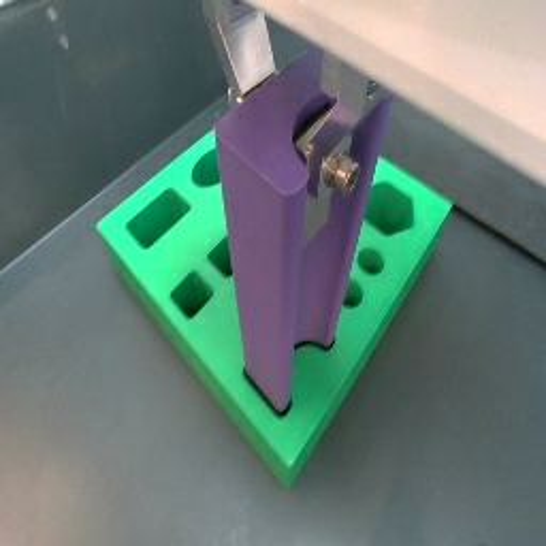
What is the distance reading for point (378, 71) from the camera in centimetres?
7.2

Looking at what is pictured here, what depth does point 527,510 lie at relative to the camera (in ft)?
0.753

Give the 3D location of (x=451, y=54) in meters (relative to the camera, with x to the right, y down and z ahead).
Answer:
(0.034, -0.030, 0.061)

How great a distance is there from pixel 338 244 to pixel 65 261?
0.299m

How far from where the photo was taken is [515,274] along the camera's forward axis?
0.322 meters

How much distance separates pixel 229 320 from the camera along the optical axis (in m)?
0.248

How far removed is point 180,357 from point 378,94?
0.769 ft

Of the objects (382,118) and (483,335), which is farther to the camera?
(483,335)

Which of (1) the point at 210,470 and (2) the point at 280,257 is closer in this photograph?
(2) the point at 280,257

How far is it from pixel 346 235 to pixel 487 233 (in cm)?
26.1

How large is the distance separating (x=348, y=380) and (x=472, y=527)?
11.1 centimetres

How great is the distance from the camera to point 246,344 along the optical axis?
0.198 meters

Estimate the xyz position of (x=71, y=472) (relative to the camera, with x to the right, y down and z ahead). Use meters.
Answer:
(-0.147, 0.113, 0.247)

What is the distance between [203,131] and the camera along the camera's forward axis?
440 mm

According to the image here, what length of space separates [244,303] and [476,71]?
0.127 metres

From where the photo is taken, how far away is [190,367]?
285mm

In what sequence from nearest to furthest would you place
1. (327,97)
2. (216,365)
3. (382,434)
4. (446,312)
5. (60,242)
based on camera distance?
(327,97) < (216,365) < (382,434) < (446,312) < (60,242)

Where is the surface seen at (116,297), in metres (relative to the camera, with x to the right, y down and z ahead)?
(-0.146, 0.018, 0.320)

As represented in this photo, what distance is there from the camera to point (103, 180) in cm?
38.8

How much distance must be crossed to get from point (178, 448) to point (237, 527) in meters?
0.063

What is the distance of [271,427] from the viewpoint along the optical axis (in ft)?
0.690

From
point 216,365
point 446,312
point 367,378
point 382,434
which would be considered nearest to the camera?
point 216,365

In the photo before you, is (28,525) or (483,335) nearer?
(28,525)
